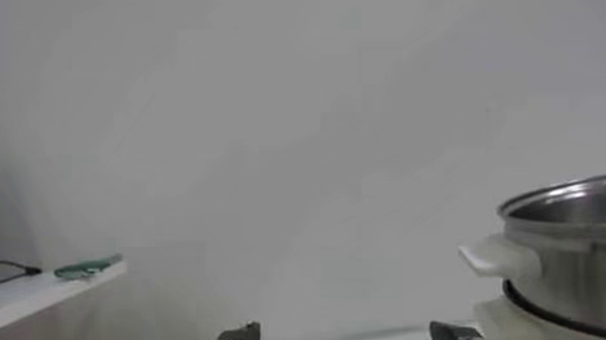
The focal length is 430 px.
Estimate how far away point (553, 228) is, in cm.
28.5
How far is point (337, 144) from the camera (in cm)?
66.7
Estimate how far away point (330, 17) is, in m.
0.640
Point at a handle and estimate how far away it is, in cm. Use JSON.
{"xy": [496, 256], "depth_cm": 32.8}
